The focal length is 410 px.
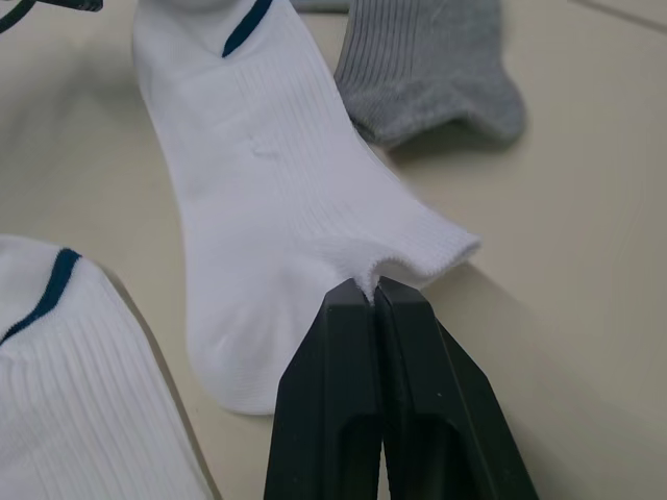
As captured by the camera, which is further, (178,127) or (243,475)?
(178,127)

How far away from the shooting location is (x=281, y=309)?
0.125 meters

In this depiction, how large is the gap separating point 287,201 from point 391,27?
0.115 meters

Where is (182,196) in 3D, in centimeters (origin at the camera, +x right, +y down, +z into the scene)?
(-6.4, -2.2, 17.3)

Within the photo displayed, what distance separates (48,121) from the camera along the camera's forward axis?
23.7 centimetres

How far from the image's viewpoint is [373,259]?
10.0cm

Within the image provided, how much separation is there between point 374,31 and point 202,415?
0.620 feet

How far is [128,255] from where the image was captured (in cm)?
17.8

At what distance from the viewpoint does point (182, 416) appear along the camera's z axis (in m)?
0.132

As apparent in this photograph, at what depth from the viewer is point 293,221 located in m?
0.148

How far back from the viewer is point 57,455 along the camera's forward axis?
128 mm

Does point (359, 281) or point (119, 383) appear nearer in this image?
point (359, 281)

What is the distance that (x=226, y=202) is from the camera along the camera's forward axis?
16.4 cm

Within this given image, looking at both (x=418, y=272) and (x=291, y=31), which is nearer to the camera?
(x=418, y=272)

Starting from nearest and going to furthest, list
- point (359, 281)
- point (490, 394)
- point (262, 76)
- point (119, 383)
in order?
point (490, 394) < point (359, 281) < point (119, 383) < point (262, 76)

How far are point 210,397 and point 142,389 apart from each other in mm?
24

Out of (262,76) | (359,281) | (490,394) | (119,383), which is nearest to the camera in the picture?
(490,394)

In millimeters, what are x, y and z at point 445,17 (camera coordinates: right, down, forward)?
(57, -117, 205)

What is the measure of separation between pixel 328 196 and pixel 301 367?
0.093 metres

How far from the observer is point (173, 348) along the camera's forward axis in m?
0.144

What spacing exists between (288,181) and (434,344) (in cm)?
10.8

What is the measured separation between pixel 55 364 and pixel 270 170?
4.10 inches

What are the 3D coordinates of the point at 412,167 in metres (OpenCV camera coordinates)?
(0.035, -0.036, 0.184)
